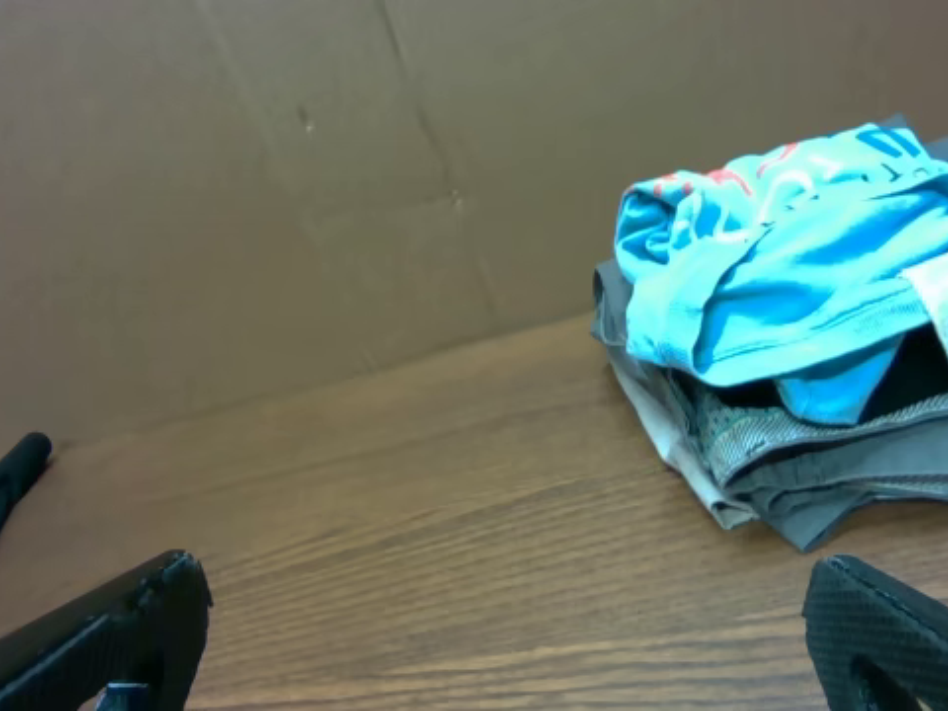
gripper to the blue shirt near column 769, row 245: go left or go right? right
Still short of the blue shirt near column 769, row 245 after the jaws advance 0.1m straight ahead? Yes
